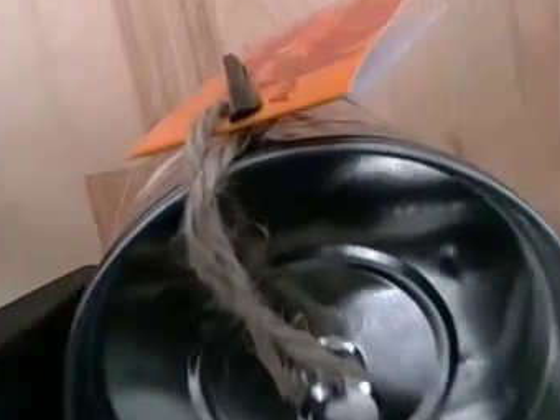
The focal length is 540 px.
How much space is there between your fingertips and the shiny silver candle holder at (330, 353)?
approx. 39 mm

